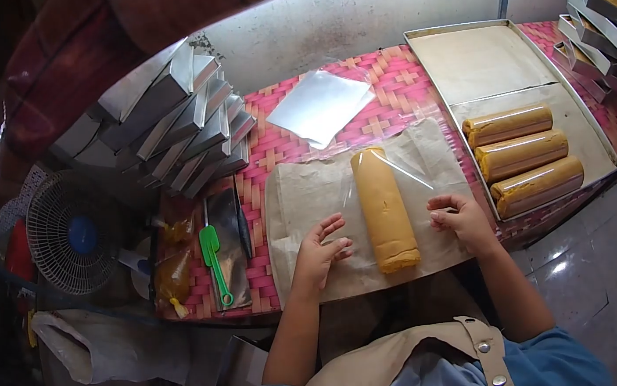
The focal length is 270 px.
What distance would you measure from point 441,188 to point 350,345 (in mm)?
360

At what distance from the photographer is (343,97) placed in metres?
0.654

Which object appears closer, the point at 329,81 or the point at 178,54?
the point at 178,54

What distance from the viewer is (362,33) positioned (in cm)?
69.8

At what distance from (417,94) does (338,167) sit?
10.80 inches

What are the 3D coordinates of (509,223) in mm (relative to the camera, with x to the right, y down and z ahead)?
(370, 68, 397)

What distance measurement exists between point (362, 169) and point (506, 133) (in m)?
0.303

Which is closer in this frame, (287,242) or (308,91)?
(287,242)

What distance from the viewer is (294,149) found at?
629 millimetres

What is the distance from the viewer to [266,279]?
514 millimetres

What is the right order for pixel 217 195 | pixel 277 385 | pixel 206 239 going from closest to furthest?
pixel 277 385
pixel 206 239
pixel 217 195

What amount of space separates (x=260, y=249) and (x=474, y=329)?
42.0 cm

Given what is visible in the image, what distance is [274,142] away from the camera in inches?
26.08

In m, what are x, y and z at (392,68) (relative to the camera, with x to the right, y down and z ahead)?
(0.225, -0.334, 0.645)

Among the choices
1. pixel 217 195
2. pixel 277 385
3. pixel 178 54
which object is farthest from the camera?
pixel 217 195

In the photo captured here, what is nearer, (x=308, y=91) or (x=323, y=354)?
(x=323, y=354)

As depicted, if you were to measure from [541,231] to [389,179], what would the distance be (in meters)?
0.803

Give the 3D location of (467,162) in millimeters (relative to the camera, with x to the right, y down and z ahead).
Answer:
(334, -59, 494)

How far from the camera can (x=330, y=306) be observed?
527 mm

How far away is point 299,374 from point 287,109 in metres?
0.609

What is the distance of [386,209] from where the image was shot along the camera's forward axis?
0.434m

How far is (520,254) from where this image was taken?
0.873 metres

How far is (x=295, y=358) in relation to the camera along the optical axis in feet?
1.158
